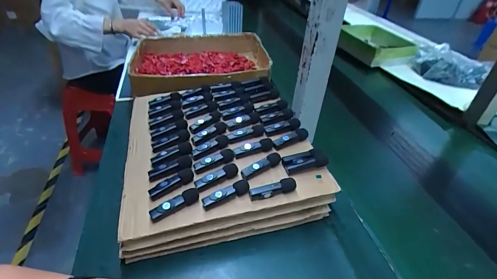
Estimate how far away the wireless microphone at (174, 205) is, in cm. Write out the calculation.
Edge pixels: (150, 216), (198, 192)
Actual span across the line of sight ≈ 7.1 cm
Apparent span = √((198 - 150)² + (216 - 192)²) = 54 px
Focal length ≈ 280 px
Distance from the camera = focal length × actual span / apparent span = 280 × 7.1 / 54 = 36.8 cm
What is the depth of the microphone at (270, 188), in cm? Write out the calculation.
Edge pixels: (250, 196), (296, 182)
Actual span across the line of sight ≈ 6.5 cm
Apparent span = √((296 - 250)² + (196 - 182)²) = 48 px
Distance from the camera = focal length × actual span / apparent span = 280 × 6.5 / 48 = 37.9 cm
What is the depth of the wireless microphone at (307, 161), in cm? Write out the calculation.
Edge pixels: (283, 167), (325, 155)
Actual span across the line of sight ≈ 6.6 cm
Apparent span = √((325 - 283)² + (167 - 155)²) = 44 px
Distance from the camera = focal length × actual span / apparent span = 280 × 6.6 / 44 = 42.0 cm
